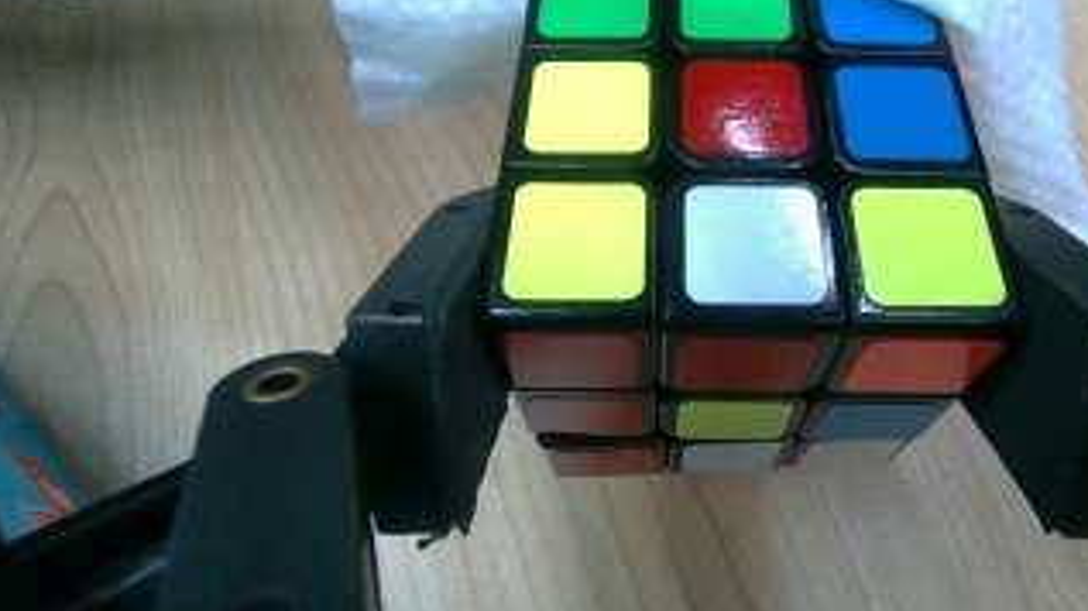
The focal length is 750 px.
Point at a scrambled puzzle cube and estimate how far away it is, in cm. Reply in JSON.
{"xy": [753, 303], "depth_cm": 6.7}
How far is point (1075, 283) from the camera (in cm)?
6.7
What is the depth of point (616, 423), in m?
0.091
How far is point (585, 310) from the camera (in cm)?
6.7
